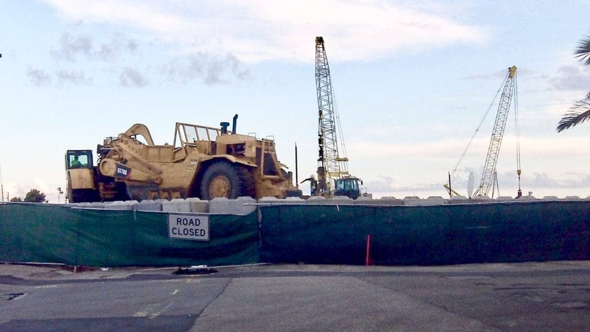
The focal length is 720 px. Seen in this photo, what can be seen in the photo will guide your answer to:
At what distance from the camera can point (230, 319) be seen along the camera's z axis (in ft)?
30.7

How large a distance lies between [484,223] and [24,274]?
11048mm

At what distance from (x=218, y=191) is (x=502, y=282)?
1128 centimetres

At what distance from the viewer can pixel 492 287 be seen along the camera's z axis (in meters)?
12.4

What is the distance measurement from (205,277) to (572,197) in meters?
10.6

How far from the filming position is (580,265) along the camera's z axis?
1711 cm

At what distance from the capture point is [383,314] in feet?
31.0

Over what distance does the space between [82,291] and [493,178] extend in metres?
50.7

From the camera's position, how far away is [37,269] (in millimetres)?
17273

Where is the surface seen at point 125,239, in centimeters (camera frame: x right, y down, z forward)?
(-415, 179, 1741)

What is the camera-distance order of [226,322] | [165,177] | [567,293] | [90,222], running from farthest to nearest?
[165,177] → [90,222] → [567,293] → [226,322]

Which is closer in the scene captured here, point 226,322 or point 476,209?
point 226,322

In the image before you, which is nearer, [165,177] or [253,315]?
[253,315]

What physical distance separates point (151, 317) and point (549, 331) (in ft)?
16.5

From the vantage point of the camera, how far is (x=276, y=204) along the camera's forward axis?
1793cm

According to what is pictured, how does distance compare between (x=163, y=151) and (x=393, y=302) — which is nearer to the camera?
(x=393, y=302)

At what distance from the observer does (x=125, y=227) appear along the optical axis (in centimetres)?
1745

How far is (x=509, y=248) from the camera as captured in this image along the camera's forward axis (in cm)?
1800

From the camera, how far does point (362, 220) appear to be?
58.2 feet

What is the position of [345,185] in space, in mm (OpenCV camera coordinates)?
(2476, 942, 35498)

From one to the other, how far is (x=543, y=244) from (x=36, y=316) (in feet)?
41.8

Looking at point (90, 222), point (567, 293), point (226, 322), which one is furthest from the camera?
point (90, 222)

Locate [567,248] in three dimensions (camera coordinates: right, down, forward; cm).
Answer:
(680, 205, 1821)
